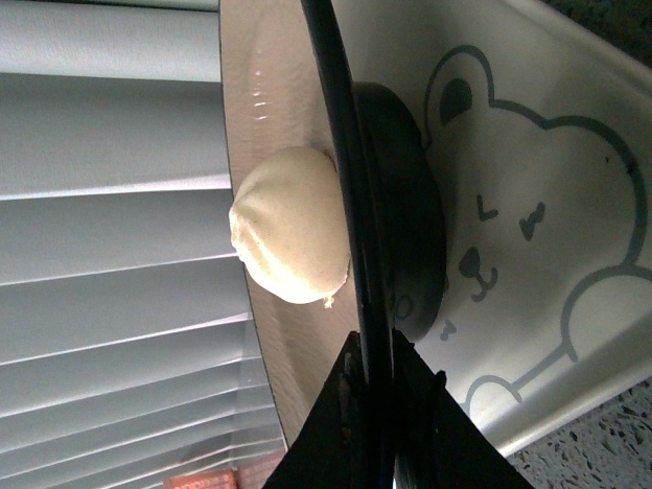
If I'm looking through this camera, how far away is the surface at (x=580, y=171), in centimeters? 8.8 centimeters or so.
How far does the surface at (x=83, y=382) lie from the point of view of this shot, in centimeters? About 60.4 centimeters from the camera.
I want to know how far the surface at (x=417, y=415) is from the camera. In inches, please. Close to 2.7 inches.
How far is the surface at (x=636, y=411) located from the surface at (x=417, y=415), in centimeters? Somewhere around 5.1 centimeters.
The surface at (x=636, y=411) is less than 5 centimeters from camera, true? No.
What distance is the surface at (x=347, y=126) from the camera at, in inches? It's roughly 2.6 inches from the lens.
